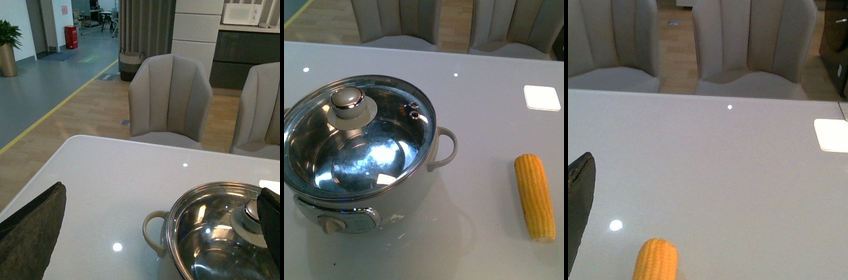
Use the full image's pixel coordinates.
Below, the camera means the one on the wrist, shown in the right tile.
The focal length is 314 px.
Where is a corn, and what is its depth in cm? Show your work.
Pixel: (656, 261)
Edge pixels: (636, 259), (678, 259)
Span in pixels = 678 − 636 = 42 px
True span ≈ 5.0 cm
Distance = focal length × true span ÷ span in pixels = 314 × 5.0 ÷ 42 = 37.4 cm
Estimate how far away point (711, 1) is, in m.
1.106
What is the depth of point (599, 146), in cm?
62.5
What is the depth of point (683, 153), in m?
0.607
